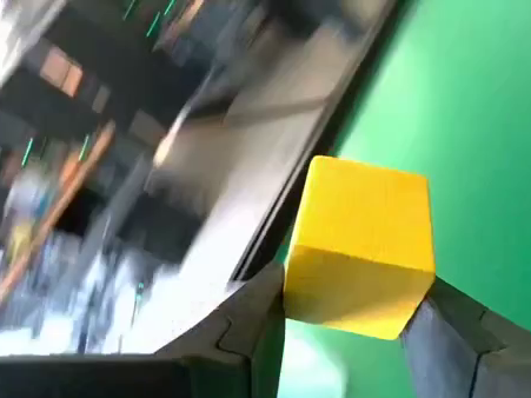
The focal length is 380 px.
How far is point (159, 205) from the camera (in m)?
2.559
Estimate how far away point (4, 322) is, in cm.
240.1
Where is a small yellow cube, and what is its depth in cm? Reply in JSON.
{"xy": [359, 270], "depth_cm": 7.7}
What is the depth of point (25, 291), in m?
2.470
